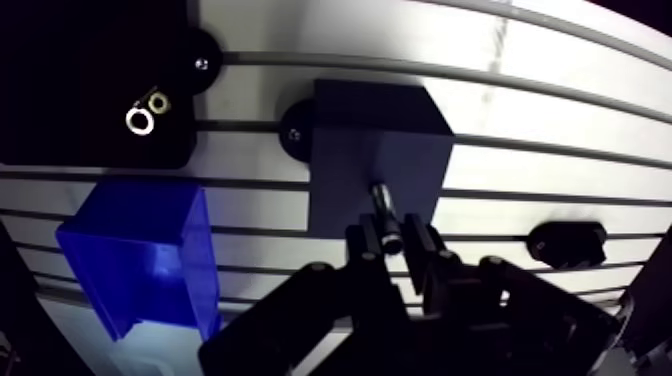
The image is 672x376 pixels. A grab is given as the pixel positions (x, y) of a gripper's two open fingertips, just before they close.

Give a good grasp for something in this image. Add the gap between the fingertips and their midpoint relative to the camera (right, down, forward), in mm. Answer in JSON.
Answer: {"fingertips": [[177, 285], [231, 294]], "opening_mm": 46, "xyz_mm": [-95, 80, 294]}

